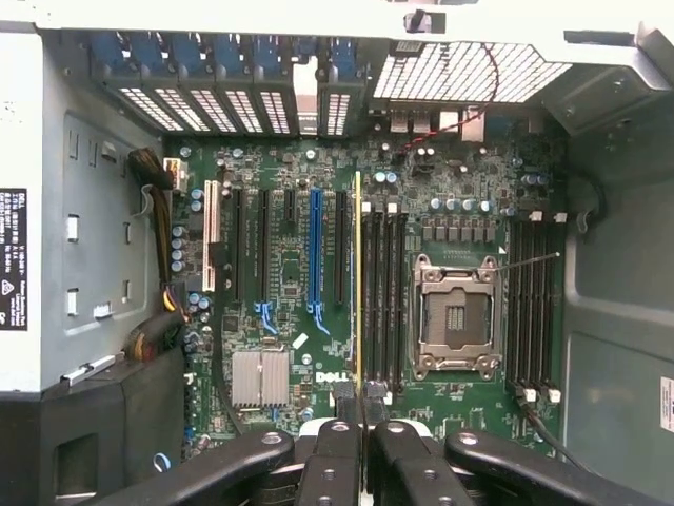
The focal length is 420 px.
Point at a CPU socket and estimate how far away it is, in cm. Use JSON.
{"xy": [455, 300], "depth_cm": 33.8}
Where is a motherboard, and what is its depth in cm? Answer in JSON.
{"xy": [369, 250], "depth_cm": 33.6}
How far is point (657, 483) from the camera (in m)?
0.248
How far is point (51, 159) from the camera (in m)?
0.193
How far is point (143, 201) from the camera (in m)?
0.294
